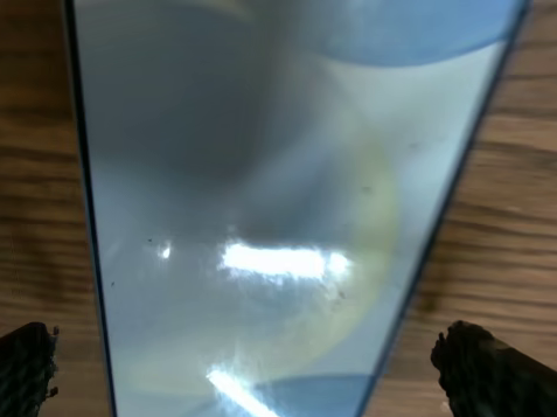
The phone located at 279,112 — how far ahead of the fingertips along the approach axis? 9 mm
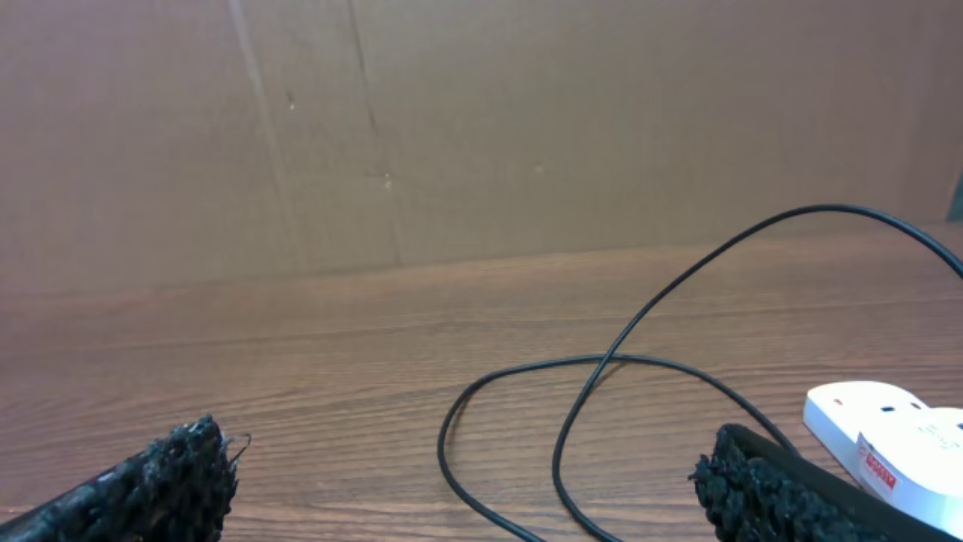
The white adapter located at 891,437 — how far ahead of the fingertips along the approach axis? 119 mm
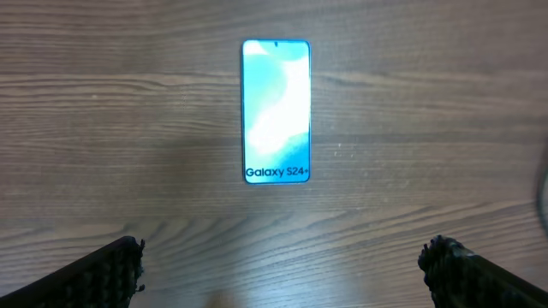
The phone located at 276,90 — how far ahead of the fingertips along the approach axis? 236 mm
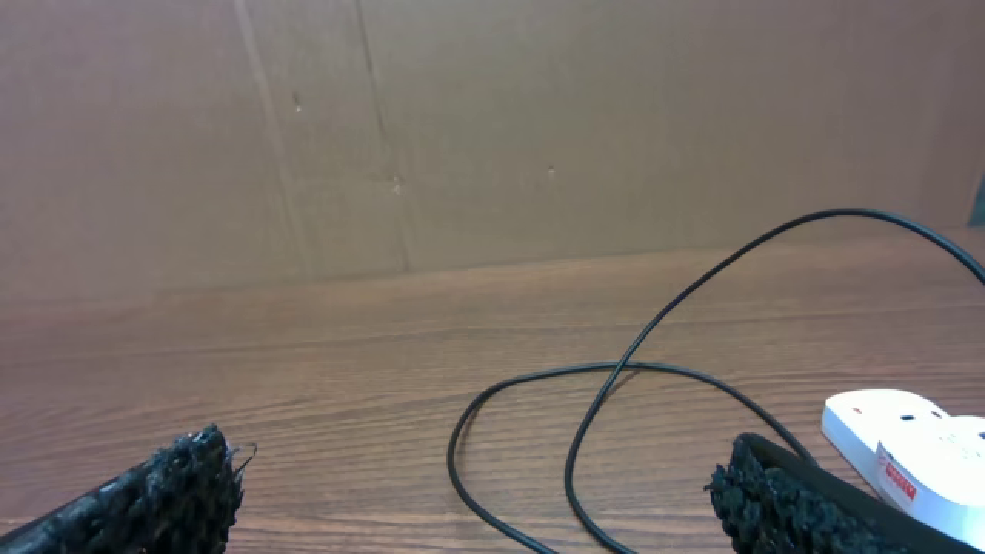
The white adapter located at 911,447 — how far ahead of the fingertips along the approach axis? 119 mm
